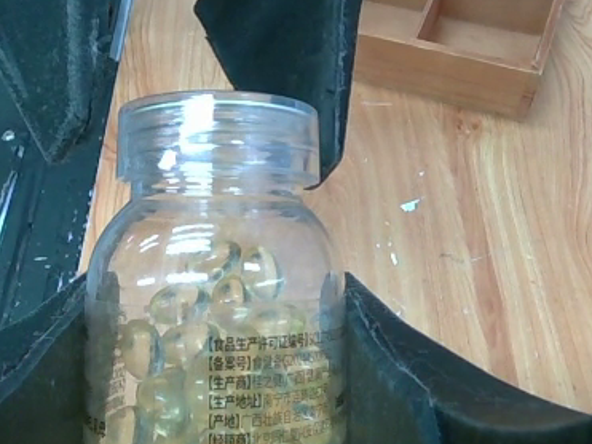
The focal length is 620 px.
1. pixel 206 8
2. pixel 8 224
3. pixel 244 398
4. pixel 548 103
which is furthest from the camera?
pixel 548 103

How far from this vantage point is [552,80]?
1.568 feet

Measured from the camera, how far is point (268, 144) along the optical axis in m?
0.107

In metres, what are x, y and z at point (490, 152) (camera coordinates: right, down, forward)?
(0.136, -0.049, 0.446)

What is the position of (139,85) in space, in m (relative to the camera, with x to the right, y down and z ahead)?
(-0.129, -0.113, 0.501)

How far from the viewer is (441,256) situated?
1.330ft

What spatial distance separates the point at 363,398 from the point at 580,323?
0.315 metres

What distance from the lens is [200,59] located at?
1.678ft

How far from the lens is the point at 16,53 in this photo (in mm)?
109

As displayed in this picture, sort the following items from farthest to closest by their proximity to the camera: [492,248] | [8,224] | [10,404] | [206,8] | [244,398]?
[8,224] > [492,248] > [206,8] > [244,398] > [10,404]

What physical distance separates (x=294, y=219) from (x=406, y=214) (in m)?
0.319

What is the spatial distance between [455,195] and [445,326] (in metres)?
0.095

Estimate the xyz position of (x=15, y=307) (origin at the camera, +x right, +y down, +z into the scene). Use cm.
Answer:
(-18.6, 5.7, 39.9)

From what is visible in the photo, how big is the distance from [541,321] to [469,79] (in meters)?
0.174

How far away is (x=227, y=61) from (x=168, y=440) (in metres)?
0.108

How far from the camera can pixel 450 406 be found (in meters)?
0.073

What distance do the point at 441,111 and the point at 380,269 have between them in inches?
5.54

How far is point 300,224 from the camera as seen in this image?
0.112 meters

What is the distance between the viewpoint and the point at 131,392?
10.1 cm

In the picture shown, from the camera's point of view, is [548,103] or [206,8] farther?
[548,103]

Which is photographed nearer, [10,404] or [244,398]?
[10,404]

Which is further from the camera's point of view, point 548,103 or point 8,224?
point 548,103

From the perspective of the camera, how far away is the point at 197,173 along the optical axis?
10.4 cm
